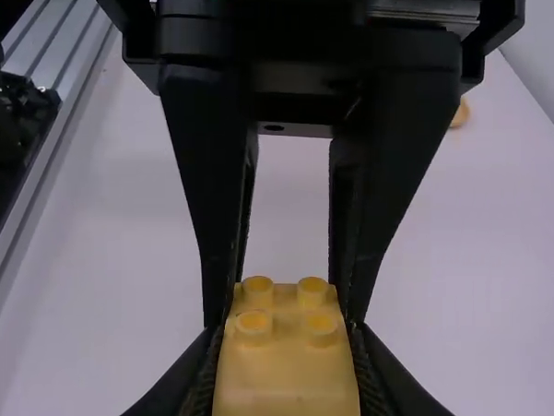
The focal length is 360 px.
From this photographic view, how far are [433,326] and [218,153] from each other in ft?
1.028

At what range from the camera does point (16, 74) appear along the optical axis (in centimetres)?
45.1

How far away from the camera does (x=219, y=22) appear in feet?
0.256

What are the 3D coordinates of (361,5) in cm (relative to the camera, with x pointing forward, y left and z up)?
(8.0, -1.9, 4.5)

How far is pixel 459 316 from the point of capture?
332 mm

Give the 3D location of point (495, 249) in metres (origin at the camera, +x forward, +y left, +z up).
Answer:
(0.381, -0.235, -0.045)

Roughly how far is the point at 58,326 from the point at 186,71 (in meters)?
0.314

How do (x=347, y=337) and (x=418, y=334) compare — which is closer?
(x=347, y=337)

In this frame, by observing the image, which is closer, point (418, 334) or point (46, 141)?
point (418, 334)

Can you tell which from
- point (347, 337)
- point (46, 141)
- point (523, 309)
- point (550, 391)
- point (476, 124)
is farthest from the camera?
point (476, 124)

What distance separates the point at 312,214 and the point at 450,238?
15.2 centimetres

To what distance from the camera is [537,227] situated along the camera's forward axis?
1.321ft

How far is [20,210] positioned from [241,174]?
351mm

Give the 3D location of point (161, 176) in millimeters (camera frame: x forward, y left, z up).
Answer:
(416, 131, 36)

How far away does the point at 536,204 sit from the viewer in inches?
16.69

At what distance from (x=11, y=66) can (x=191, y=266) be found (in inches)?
14.16

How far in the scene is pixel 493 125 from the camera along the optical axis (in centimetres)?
50.9

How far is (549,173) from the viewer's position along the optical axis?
1.496 feet

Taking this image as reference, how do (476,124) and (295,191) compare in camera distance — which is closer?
(295,191)

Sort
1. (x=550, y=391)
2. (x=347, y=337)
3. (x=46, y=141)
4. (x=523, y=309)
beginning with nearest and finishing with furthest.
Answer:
(x=347, y=337) → (x=550, y=391) → (x=523, y=309) → (x=46, y=141)

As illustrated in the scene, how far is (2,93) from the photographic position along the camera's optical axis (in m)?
0.399

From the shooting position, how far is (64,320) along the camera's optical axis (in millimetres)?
312

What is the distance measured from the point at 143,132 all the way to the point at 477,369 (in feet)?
1.447
